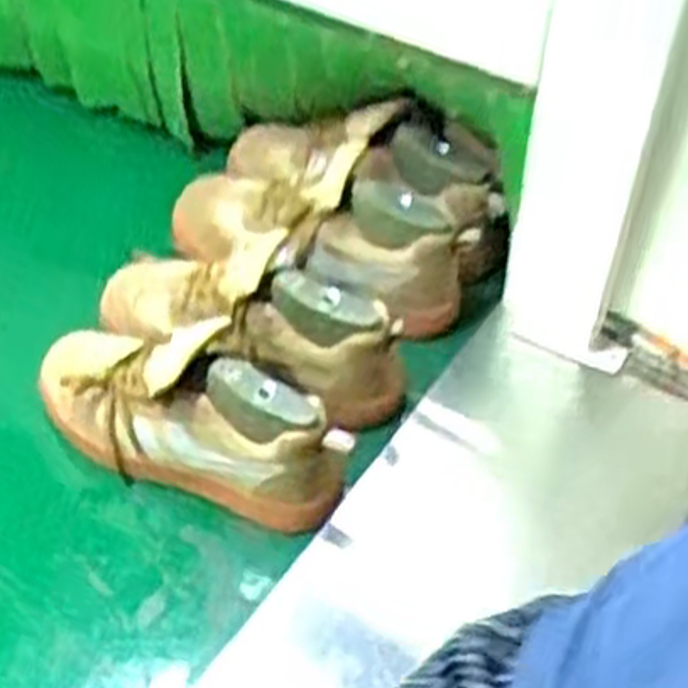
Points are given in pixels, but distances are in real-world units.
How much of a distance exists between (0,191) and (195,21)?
0.395m

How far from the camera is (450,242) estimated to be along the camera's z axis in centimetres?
97.0

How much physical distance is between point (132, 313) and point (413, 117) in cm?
27.4

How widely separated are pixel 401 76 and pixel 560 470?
42.9 cm

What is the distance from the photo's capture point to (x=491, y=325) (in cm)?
105.0

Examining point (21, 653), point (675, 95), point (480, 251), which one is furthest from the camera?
point (480, 251)

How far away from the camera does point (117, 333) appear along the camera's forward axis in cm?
103.0

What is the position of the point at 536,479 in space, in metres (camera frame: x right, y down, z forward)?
(0.187, 0.132, 1.216)

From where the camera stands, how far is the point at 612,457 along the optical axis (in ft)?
3.840

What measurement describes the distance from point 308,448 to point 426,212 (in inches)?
8.75

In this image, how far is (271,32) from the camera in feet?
3.300

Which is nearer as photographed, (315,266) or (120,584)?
(120,584)

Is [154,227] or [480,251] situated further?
[154,227]

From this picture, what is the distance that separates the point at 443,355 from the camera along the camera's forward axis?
1.055 meters

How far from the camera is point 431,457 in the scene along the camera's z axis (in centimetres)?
121.9

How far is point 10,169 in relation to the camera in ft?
4.359

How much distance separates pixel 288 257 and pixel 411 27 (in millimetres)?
199

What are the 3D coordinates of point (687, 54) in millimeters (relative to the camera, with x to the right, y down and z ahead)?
(185, -155, 714)

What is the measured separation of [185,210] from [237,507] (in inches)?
11.03

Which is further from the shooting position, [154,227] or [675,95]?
[154,227]

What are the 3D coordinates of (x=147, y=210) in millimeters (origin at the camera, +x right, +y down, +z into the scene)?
(-200, -135, 1280)

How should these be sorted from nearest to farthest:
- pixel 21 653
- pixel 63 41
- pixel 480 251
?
pixel 21 653, pixel 480 251, pixel 63 41

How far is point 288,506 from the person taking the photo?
36.60 inches
